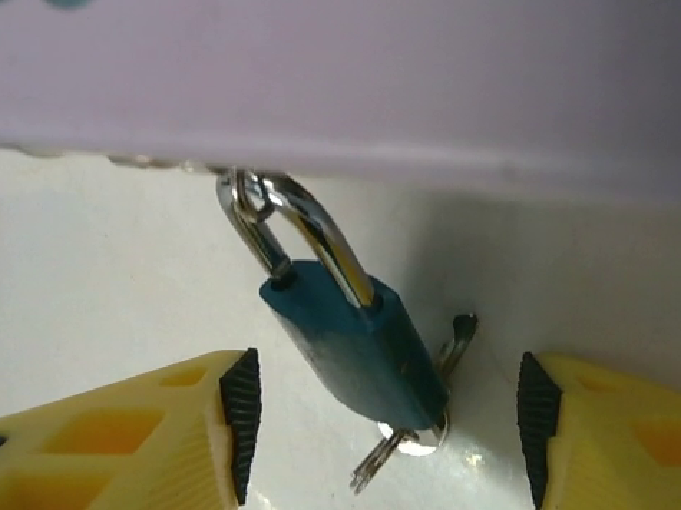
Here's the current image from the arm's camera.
### Do you need to move left to be aligned with the key @ (463, 324)?
no

### Find the gripper-frame vertical offset from the pointing axis to the teal-blue padlock @ (349, 324). No need to be exact. Use a full sentence.
According to the wrist camera, the teal-blue padlock @ (349, 324) sits relative to the claw's center line at 2 centimetres up.

